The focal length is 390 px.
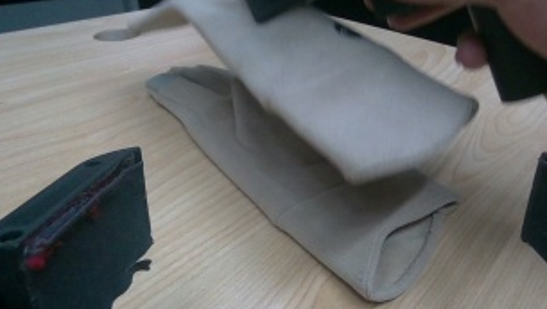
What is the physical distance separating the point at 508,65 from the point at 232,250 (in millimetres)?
142

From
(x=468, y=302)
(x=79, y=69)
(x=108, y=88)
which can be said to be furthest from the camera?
(x=79, y=69)

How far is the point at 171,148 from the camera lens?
0.248 metres

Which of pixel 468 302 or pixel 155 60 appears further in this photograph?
pixel 155 60

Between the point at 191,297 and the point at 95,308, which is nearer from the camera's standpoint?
the point at 95,308

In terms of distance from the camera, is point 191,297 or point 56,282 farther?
point 191,297

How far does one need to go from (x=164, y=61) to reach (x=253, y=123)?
171mm

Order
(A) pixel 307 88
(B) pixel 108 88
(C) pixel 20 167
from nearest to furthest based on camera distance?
(A) pixel 307 88, (C) pixel 20 167, (B) pixel 108 88

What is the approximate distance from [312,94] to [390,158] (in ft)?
0.164

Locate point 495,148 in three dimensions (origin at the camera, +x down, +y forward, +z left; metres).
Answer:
(-0.004, 0.248, -0.148)

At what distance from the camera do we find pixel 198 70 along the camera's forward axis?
316mm

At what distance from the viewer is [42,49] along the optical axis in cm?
40.4

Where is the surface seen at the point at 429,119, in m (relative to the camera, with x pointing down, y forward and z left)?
(-0.015, 0.166, -0.069)

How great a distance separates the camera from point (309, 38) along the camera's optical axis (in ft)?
0.660

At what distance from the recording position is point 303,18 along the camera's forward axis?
20.7 cm

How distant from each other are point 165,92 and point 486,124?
9.36 inches

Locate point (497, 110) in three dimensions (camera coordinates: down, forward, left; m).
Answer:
(-0.035, 0.293, -0.176)

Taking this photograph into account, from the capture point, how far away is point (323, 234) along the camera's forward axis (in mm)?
183

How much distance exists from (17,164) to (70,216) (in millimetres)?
202

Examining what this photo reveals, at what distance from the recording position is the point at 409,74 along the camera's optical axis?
183mm

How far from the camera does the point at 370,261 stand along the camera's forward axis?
16.8 centimetres

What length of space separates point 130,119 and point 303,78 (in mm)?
147

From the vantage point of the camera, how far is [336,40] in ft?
0.653
